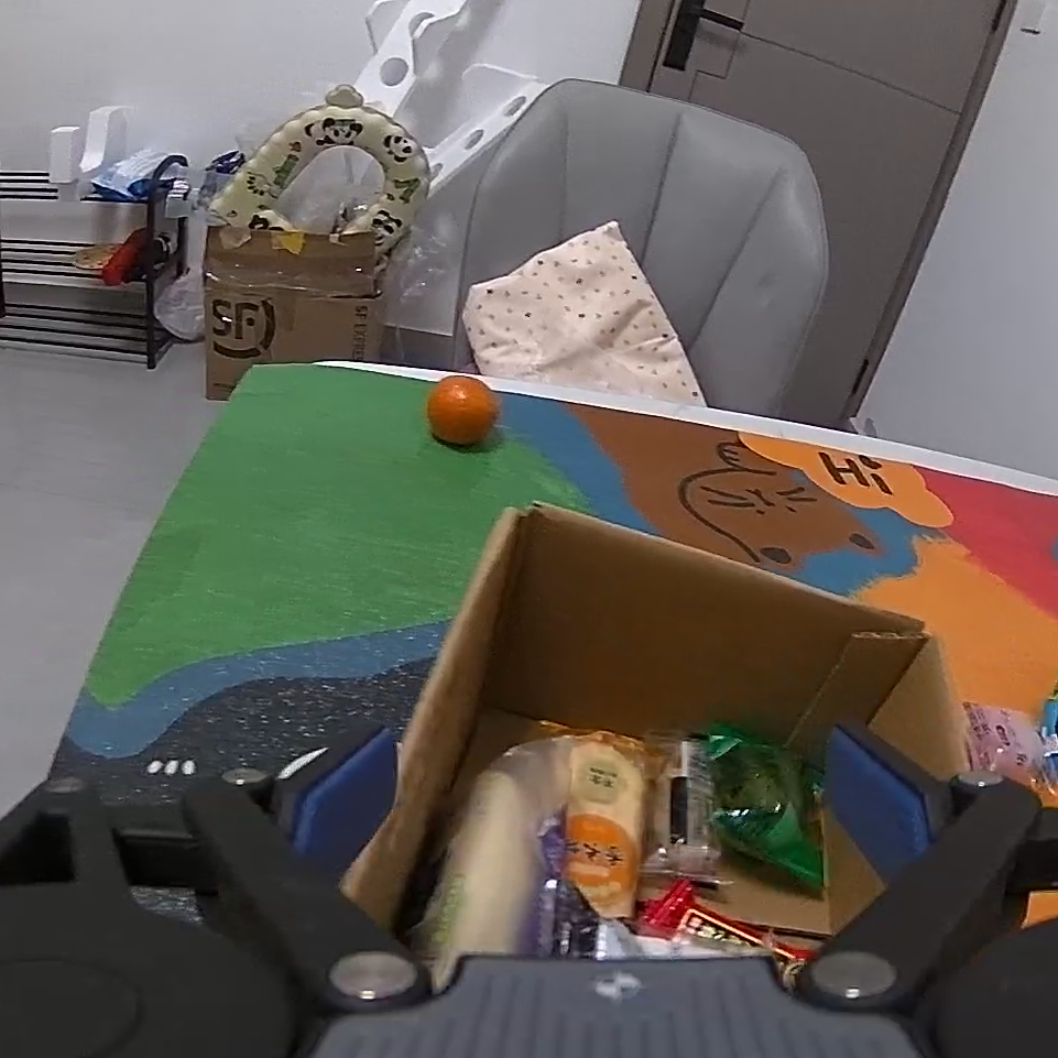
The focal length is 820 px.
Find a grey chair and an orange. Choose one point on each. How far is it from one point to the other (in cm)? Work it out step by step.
Grey chair: pixel (656, 236), depth ≈ 106.1 cm
Orange: pixel (464, 412), depth ≈ 46.9 cm
Offset across the image ≈ 36.9 cm
Depth offset = 106.1 - 46.9 = 59.2 cm
Total distance = √(offset across the image² + depth offset²) = √(36.9² + 59.2²) = 69.8 cm
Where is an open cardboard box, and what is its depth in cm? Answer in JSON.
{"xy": [689, 610], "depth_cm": 28.2}
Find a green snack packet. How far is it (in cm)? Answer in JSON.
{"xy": [761, 786], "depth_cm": 28.8}
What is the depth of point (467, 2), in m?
1.45
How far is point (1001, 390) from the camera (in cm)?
159.4
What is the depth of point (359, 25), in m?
1.50
